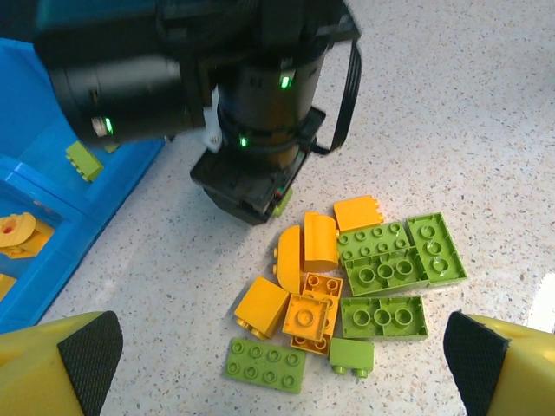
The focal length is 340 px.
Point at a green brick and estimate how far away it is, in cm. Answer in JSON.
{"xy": [380, 318], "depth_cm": 27.0}
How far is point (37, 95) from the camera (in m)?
0.461
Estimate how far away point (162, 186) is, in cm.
40.1
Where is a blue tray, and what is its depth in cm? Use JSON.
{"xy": [41, 185], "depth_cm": 30.6}
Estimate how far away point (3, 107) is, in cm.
43.3
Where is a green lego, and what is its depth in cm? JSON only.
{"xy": [257, 363], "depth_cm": 27.7}
